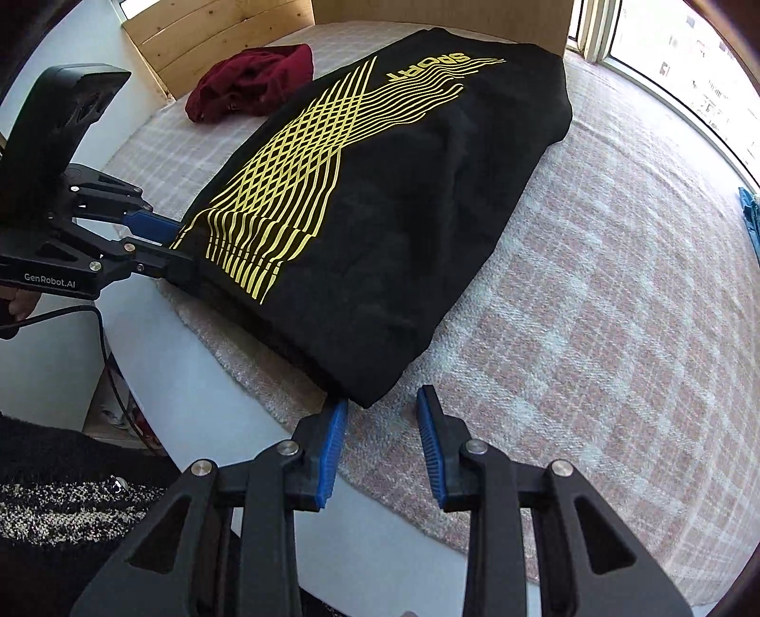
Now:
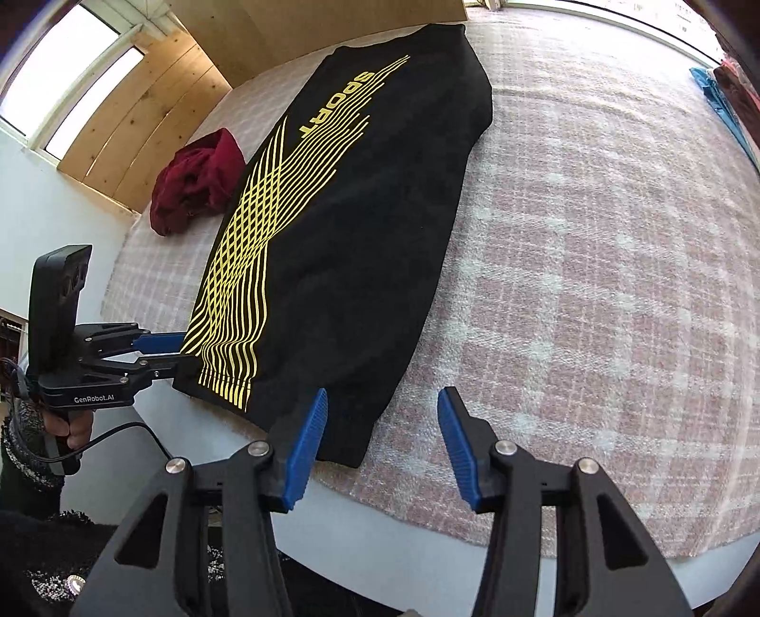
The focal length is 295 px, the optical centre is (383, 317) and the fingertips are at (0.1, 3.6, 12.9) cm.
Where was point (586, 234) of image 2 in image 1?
[617, 261]
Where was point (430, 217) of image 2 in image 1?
[496, 191]
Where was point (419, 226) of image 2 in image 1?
[484, 194]
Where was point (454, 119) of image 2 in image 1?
[538, 122]
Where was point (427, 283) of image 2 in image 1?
[482, 247]
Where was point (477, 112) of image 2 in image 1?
[558, 125]
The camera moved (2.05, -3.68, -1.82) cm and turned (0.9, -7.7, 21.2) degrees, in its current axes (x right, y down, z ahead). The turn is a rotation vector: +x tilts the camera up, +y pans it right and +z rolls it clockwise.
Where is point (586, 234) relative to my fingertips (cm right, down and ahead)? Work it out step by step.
Same point in image 1: (617, 261)
Lens distortion: too large to triangulate
Estimated depth ≈ 13.7 cm
Right of the camera ≈ 11.9 cm
Down from the camera ≈ -4.9 cm
Offset = (right, down, depth) - fingertips = (11.9, -4.9, 13.7) - (0.1, 3.6, 12.9) = (11.8, -8.5, 0.8) cm
If I closed now, would that point be between the fingertips? no
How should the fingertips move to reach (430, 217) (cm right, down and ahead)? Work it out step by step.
Same point in image 1: (496, 191)
Lens distortion: too large to triangulate
Estimated depth ≈ 16.4 cm
Right of the camera ≈ 2.8 cm
Down from the camera ≈ -5.9 cm
Offset = (right, down, depth) - fingertips = (2.8, -5.9, 16.4) - (0.1, 3.6, 12.9) = (2.7, -9.5, 3.5) cm
If I closed now, would that point be between the fingertips? no
